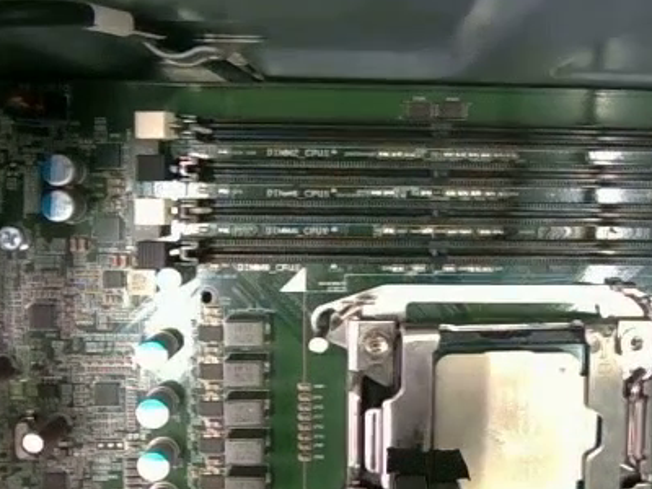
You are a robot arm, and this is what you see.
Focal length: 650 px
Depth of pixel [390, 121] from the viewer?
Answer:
0.17 meters
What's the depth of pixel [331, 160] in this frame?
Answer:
0.17 meters
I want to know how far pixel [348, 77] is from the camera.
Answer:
0.17 meters
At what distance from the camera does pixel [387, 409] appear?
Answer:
0.17 meters
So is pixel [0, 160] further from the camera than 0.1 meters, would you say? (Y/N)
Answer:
Y
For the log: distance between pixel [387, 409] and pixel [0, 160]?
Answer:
0.12 meters
